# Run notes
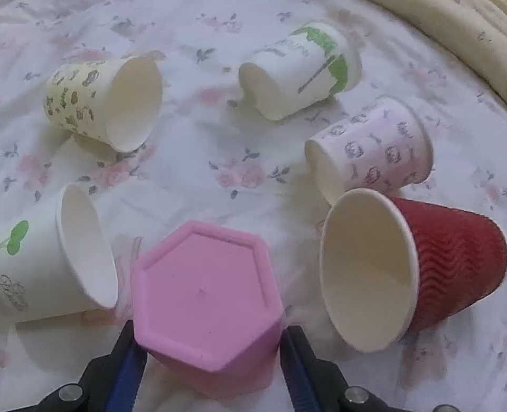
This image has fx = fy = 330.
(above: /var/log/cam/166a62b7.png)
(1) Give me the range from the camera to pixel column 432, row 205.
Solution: 6.5 in.
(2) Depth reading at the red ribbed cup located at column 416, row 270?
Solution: 4.9 in.
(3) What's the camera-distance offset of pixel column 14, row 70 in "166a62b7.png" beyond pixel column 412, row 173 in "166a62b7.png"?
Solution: 1.9 in.
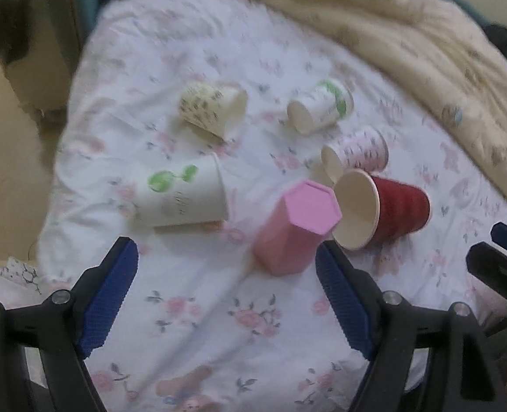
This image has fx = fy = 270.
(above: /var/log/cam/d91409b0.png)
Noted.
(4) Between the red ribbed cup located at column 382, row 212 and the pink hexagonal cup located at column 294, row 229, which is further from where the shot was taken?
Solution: The red ribbed cup.
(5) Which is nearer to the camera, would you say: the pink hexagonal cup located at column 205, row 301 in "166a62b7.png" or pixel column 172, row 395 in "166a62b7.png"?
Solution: The pink hexagonal cup located at column 205, row 301 in "166a62b7.png".
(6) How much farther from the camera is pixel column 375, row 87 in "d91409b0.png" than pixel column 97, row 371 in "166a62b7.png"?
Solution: 14.7 in.
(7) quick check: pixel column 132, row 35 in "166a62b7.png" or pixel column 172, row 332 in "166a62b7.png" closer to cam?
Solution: Pixel column 172, row 332 in "166a62b7.png".
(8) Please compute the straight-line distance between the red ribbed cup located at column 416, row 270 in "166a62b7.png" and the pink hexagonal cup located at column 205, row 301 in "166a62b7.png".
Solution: 3.6 in.
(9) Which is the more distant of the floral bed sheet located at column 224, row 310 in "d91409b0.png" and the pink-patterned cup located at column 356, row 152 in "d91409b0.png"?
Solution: The pink-patterned cup.
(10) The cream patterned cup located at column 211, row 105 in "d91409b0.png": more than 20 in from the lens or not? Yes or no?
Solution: No.
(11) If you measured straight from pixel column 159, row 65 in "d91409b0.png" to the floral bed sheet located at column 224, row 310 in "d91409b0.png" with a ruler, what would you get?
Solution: 14.7 in.
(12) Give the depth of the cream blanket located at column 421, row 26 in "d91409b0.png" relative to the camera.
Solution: 21.8 in.
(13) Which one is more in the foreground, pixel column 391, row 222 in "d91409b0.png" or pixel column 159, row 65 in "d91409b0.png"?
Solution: Pixel column 391, row 222 in "d91409b0.png".
